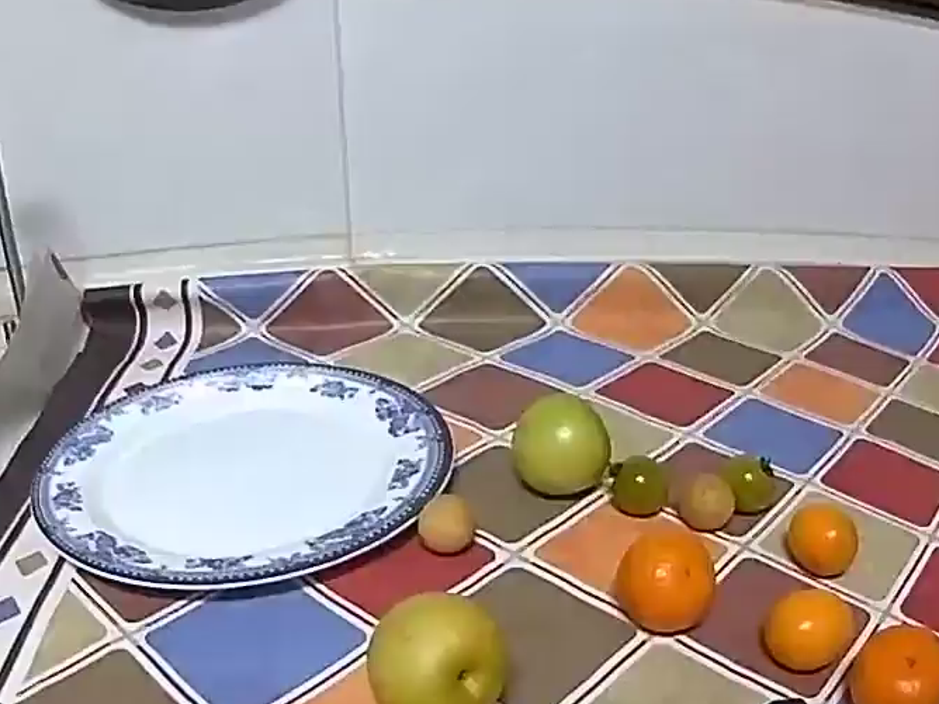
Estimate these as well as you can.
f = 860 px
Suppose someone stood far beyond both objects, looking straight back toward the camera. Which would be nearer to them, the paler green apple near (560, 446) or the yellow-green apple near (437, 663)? The paler green apple
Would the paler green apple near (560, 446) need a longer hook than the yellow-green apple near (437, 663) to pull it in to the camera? Yes
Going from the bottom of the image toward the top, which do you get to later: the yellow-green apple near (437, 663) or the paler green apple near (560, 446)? The paler green apple
